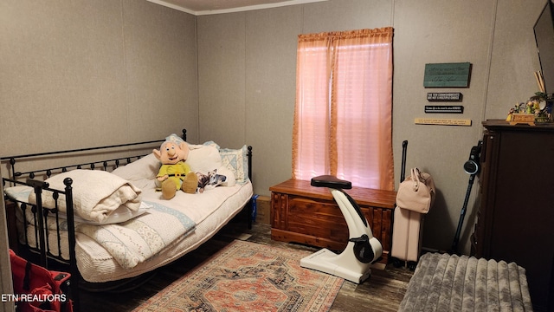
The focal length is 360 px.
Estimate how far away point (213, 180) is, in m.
3.44
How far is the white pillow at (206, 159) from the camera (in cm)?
365.2
